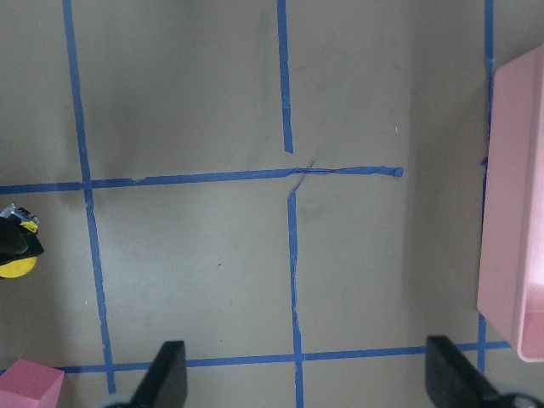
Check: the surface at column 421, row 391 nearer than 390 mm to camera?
no
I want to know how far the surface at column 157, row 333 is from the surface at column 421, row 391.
348 mm
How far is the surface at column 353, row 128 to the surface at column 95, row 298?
378 mm
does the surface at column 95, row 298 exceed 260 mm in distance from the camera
yes
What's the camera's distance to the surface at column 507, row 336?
422 mm
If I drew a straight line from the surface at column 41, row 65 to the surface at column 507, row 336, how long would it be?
600 mm
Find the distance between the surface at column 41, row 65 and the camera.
451 mm
